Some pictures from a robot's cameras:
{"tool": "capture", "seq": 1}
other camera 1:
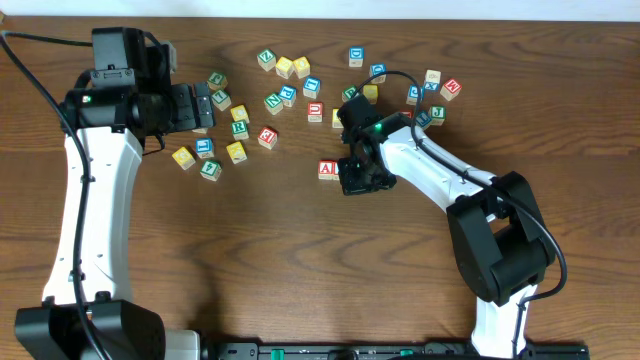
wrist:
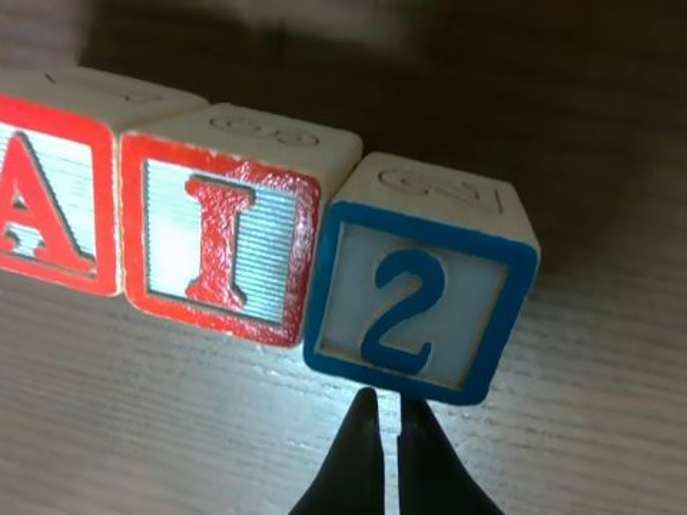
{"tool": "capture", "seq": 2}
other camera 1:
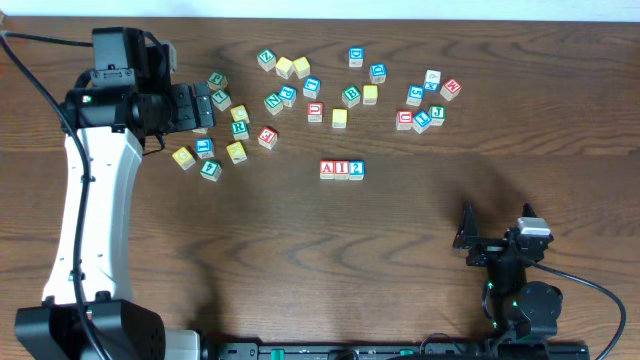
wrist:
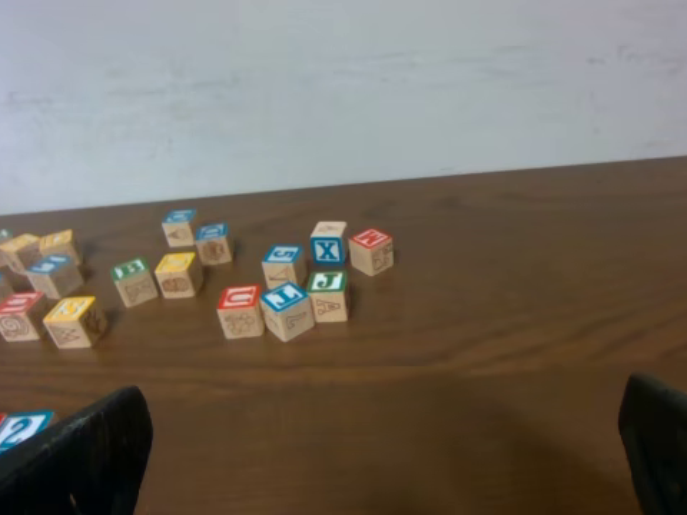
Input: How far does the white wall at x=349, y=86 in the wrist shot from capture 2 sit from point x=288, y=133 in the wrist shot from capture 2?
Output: 9.7 centimeters
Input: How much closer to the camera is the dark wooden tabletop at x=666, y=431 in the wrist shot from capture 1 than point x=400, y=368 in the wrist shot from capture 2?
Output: 22.7 centimeters
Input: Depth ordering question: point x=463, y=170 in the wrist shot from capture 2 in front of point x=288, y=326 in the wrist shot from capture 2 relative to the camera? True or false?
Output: false
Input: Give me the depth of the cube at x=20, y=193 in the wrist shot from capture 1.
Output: 7.3 centimeters
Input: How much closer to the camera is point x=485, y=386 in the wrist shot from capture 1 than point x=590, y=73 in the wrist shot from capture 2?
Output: 47.4 centimeters
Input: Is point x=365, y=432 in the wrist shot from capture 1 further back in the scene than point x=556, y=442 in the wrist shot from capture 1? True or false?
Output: false
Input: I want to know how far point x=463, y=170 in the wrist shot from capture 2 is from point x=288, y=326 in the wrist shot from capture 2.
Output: 36.3 centimeters
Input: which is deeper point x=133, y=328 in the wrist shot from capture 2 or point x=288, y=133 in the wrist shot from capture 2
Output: point x=288, y=133 in the wrist shot from capture 2
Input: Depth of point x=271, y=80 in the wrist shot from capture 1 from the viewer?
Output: 8.8 centimeters
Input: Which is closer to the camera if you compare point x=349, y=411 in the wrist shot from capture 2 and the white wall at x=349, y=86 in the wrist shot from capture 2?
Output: point x=349, y=411 in the wrist shot from capture 2
